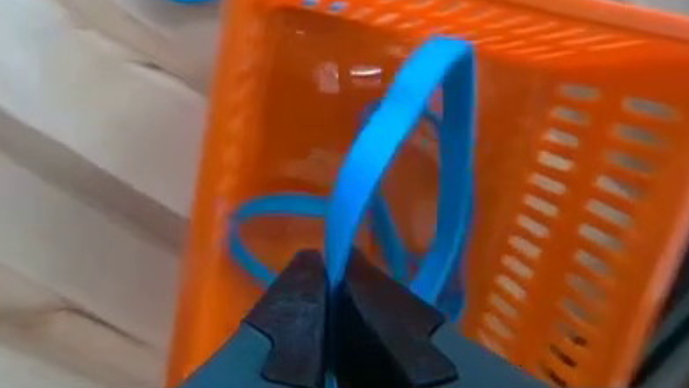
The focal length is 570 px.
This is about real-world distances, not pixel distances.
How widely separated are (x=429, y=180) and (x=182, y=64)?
84mm

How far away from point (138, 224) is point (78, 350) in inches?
1.98

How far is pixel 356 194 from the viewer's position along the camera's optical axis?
8.7cm

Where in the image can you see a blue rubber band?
(399, 122)

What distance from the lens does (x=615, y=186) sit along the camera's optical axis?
0.157 m

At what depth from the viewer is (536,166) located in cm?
18.4

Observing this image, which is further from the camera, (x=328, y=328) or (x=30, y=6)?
(x=30, y=6)

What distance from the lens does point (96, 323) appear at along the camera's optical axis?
182 millimetres

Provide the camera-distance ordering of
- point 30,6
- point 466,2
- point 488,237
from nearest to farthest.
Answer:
point 466,2, point 30,6, point 488,237

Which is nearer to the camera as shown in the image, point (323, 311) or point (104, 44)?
point (323, 311)

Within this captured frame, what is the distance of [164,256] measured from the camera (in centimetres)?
17.9

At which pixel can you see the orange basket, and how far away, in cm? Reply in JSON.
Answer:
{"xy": [621, 122], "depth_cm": 15.7}

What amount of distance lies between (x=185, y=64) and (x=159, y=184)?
0.124 ft

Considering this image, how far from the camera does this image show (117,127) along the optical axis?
16.3cm

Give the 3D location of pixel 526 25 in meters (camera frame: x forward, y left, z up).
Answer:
(0.133, -0.041, 0.038)

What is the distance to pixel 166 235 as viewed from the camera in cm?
17.7

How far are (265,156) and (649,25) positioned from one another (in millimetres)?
102

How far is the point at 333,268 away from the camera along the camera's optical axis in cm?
9.2

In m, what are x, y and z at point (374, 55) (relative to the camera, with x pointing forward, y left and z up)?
(0.168, -0.008, 0.041)
